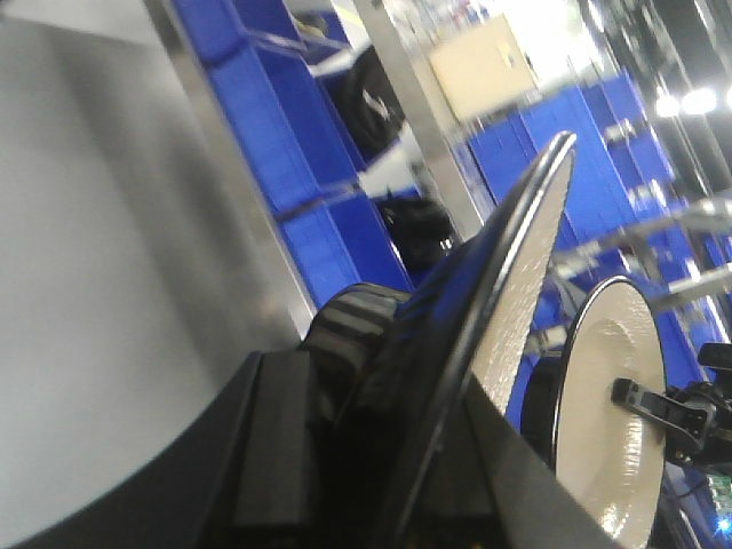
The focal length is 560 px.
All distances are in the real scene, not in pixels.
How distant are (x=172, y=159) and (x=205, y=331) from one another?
0.573 m

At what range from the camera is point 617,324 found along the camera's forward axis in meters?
0.425

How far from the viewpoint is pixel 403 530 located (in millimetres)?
70

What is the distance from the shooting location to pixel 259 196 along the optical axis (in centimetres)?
135.5

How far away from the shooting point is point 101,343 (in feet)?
4.352

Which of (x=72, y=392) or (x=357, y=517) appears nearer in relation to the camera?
(x=357, y=517)

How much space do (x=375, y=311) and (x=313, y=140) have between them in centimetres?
146.2

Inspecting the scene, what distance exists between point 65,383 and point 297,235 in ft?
1.938

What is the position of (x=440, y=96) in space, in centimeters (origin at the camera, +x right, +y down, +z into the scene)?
(23.0, -40.8, 150.0)

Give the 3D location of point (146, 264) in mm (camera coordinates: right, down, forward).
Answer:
(-565, 40, 1541)

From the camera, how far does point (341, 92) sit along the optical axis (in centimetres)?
175.1

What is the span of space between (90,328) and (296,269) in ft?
1.656

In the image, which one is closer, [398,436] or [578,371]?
[398,436]

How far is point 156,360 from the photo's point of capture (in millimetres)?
1431

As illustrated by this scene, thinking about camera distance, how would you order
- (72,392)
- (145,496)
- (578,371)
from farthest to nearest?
(72,392) > (578,371) > (145,496)

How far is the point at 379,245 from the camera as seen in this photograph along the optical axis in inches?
62.01

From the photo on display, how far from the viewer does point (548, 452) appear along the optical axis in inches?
14.03

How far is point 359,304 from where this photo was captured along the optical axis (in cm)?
14.3

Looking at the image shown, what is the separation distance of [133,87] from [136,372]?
2.933 feet

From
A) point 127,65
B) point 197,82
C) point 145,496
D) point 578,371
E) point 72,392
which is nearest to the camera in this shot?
point 145,496

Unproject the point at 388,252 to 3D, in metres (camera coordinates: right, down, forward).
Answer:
(0.095, 0.006, 1.572)

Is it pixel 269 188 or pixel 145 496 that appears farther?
pixel 269 188

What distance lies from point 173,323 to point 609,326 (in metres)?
1.307
